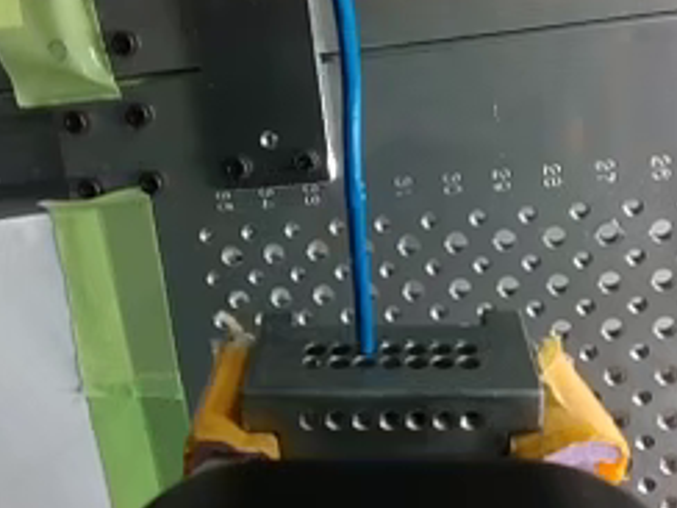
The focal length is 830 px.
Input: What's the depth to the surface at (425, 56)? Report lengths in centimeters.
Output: Its depth is about 32.5cm.
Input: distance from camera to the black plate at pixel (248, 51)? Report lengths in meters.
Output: About 0.340m.
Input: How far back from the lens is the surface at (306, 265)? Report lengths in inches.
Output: It's roughly 14.2in from the lens.
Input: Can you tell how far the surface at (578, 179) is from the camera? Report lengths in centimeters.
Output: Roughly 32.3cm from the viewpoint.
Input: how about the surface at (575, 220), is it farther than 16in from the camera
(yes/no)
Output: No.
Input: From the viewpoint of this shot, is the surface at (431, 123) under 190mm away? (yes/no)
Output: No.
